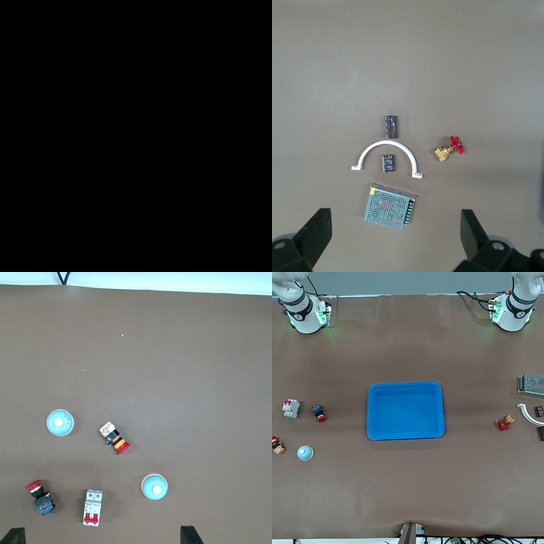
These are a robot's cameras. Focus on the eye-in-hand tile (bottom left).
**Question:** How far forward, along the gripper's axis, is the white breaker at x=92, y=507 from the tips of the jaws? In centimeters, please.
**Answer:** 40.8cm

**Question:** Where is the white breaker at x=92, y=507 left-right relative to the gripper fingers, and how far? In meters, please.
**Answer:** left by 0.047m

